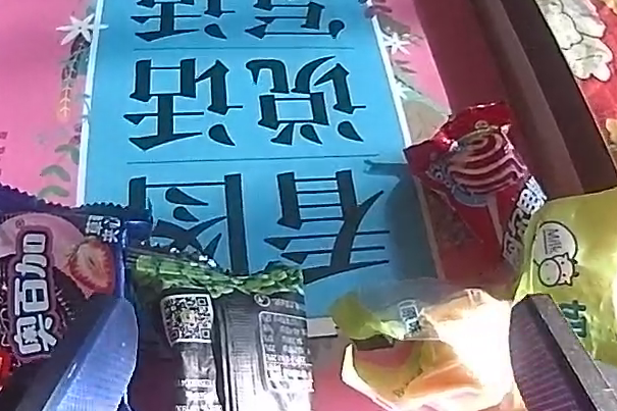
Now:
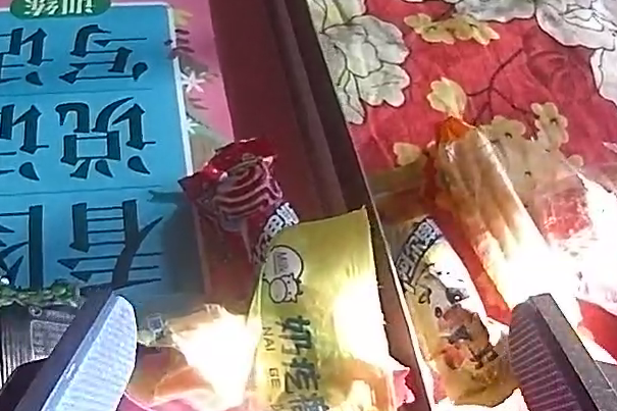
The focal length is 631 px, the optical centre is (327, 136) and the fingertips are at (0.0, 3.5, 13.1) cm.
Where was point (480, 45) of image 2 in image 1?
out of view
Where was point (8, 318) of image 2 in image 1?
[232, 310]
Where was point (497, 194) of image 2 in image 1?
out of view
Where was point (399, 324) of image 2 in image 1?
out of view
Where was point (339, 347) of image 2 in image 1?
out of view
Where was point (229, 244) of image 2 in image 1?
[465, 222]
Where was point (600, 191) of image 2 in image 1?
out of view
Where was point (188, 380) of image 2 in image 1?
[451, 378]
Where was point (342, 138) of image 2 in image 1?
[577, 109]
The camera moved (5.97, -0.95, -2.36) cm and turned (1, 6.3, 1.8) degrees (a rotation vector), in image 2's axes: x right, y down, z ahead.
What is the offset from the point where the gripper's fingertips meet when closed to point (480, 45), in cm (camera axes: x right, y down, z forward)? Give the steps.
Match in image 1: out of view, so can't triangulate
Depth by eye ≈ 32.6 cm
Right of the camera ≈ 8.1 cm
Down from the camera ≈ -4.8 cm
Offset = (right, down, depth) - fingertips = (8.1, -4.8, 32.6) - (0.0, 3.5, 13.1) = (8.1, -8.3, 19.5) cm
Would the fingertips close on that exact spot? no
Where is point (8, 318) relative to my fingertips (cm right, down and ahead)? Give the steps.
Match in image 1: (232, 310)
Lens distortion: too large to triangulate
Depth by eye ≈ 17.0 cm
Right of the camera ≈ -9.8 cm
Down from the camera ≈ 5.6 cm
Offset = (right, down, depth) - fingertips = (-9.8, 5.6, 17.0) - (0.0, 3.5, 13.1) = (-9.8, 2.1, 3.9) cm
Would the fingertips close on that exact spot? no
